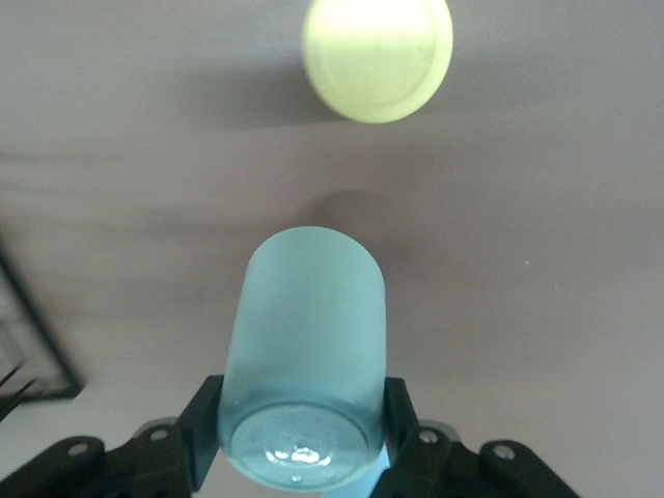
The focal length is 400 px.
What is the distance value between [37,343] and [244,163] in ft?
0.795

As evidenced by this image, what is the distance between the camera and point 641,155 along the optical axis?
0.241 metres

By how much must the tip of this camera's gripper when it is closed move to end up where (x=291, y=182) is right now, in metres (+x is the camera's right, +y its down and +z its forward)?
(-0.017, -0.104, 0.094)

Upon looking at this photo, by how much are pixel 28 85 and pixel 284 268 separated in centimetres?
20.4

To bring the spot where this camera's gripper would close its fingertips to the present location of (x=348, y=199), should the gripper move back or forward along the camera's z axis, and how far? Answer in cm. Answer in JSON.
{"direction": "forward", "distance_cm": 9.8}

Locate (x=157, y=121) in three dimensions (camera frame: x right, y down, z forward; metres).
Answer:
(-0.108, -0.078, 0.243)

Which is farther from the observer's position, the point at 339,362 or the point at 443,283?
the point at 443,283

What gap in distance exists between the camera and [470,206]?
0.260 meters

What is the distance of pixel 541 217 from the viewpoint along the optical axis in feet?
0.859

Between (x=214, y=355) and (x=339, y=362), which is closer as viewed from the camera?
(x=339, y=362)

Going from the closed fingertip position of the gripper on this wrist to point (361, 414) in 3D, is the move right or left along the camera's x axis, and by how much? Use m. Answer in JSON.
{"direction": "right", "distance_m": 0.019}

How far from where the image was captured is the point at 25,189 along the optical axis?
0.266 meters

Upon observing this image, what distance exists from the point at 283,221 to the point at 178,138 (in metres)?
0.083

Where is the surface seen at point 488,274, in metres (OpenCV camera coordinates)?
(0.108, 0.017, 0.283)

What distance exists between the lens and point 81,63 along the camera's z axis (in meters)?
0.229

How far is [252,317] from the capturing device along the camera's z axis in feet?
0.500

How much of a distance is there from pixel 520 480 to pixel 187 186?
239 mm

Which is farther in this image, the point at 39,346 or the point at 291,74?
the point at 39,346

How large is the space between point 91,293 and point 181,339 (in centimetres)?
7.5

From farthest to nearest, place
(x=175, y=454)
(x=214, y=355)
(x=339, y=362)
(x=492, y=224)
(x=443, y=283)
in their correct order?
(x=214, y=355), (x=443, y=283), (x=492, y=224), (x=339, y=362), (x=175, y=454)

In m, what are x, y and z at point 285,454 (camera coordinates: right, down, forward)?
(-0.016, 0.067, 0.132)

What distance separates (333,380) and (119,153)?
0.213 meters

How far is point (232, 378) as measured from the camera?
0.134m

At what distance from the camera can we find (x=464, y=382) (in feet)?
1.083

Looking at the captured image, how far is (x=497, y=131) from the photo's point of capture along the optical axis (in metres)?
0.238

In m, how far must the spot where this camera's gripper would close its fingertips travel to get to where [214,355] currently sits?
0.188

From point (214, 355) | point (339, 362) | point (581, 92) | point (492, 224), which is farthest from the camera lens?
point (214, 355)
